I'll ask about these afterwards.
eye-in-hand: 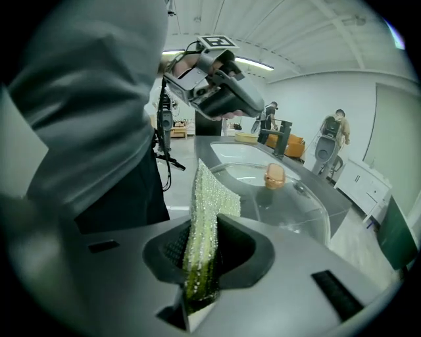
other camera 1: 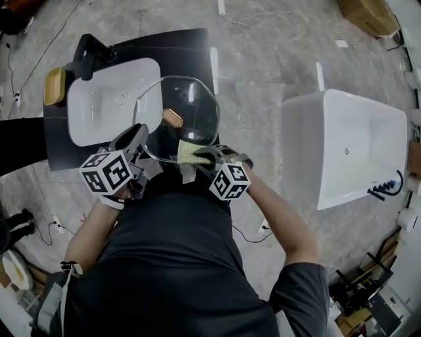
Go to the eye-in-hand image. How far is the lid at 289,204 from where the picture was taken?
18.1 centimetres

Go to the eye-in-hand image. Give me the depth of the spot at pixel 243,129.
436.1 centimetres

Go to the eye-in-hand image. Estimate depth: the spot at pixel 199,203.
9.8 centimetres

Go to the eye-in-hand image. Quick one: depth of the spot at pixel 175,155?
243.4 centimetres

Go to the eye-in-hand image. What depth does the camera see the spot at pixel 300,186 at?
23.4 centimetres

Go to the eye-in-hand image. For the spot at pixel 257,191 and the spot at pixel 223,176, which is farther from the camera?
The spot at pixel 223,176

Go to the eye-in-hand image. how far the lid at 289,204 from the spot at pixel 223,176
18.0 centimetres

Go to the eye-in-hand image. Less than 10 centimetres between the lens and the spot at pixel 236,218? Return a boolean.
True

